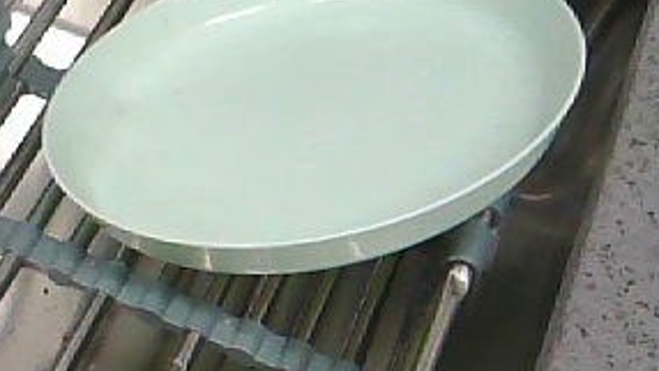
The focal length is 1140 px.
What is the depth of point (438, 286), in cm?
34.5
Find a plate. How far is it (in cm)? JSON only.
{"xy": [319, 109], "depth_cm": 41.3}
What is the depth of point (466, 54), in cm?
40.5
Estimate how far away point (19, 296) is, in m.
0.414
